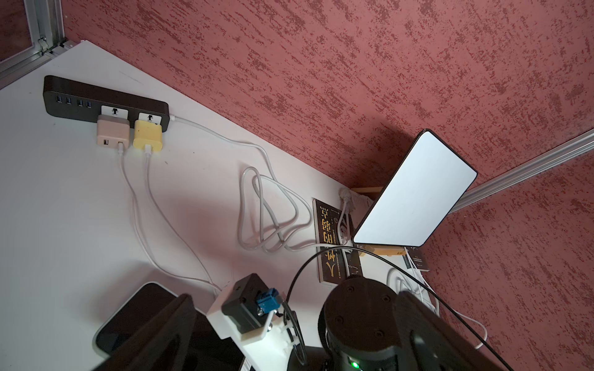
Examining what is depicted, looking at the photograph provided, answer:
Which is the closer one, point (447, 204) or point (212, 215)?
point (212, 215)

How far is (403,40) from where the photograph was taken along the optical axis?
42.4 centimetres

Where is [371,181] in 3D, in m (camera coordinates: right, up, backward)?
(0.269, 0.010, -0.733)

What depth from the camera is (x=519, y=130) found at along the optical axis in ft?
1.89

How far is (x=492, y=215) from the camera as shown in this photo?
0.71m

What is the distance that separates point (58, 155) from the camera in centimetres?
30.4

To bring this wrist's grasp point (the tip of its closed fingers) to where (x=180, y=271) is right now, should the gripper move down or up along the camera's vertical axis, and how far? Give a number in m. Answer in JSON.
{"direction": "down", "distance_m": 0.077}

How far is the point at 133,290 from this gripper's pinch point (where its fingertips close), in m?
0.30

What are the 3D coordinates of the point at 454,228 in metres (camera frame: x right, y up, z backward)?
(0.611, -0.158, -0.795)

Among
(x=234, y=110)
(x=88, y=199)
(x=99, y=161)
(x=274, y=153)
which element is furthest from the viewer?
(x=274, y=153)

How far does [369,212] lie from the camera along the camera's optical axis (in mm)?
489

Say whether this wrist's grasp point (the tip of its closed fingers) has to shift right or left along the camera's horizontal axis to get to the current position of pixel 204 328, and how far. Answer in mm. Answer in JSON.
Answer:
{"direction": "left", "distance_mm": 129}

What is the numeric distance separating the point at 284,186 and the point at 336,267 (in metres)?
0.23

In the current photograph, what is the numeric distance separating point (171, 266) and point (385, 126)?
0.57 m

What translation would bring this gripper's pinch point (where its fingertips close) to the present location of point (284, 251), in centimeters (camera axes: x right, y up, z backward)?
(-2.3, -8.7, -36.2)

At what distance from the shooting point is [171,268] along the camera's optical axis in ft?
1.04

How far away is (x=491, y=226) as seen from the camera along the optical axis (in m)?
0.71

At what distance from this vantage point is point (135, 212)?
327 millimetres

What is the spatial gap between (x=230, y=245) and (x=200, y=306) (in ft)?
0.34

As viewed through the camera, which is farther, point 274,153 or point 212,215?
point 274,153

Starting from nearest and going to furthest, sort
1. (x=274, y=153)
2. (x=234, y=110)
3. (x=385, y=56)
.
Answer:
1. (x=385, y=56)
2. (x=234, y=110)
3. (x=274, y=153)

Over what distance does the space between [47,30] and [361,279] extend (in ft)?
2.19

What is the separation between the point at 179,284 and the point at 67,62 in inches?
17.00

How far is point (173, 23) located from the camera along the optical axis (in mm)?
407

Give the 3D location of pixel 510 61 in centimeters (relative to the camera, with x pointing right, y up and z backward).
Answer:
(46.5, 24.7, -44.8)

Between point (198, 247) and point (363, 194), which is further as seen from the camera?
point (363, 194)

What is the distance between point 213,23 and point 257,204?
353mm
